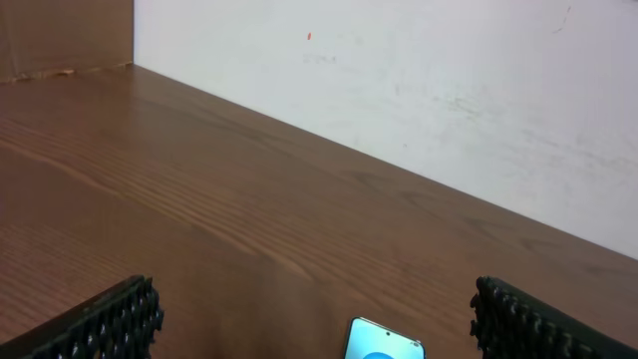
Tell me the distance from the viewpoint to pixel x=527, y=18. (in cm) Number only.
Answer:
47.5
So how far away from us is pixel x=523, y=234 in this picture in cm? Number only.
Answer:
53.5
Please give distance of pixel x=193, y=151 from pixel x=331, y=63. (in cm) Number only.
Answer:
28.0
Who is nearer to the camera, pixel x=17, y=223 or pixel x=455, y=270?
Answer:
pixel x=17, y=223
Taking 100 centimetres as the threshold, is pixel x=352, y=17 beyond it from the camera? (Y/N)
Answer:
N
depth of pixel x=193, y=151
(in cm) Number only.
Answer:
45.5
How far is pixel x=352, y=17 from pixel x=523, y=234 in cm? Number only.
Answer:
45.9
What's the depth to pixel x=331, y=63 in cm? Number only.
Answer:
56.8
